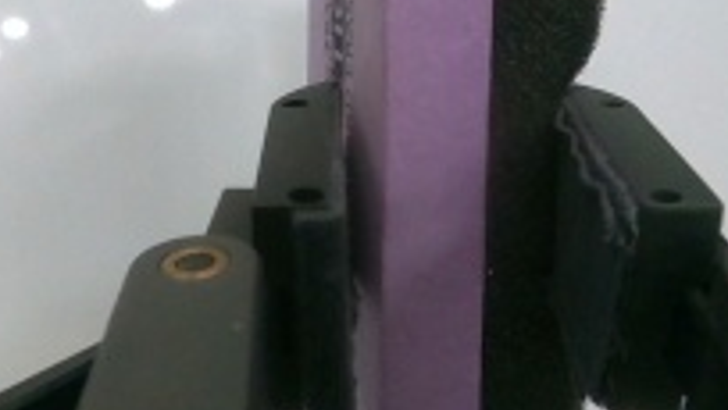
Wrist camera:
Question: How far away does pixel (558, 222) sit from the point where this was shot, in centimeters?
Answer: 9.9

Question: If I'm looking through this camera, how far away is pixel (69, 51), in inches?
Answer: 6.7

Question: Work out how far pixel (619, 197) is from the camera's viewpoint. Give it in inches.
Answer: 3.3

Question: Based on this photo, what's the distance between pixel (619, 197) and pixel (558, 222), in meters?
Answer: 0.015

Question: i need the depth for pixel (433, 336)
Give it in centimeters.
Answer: 10.0

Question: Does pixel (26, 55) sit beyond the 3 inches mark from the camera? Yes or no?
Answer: Yes.

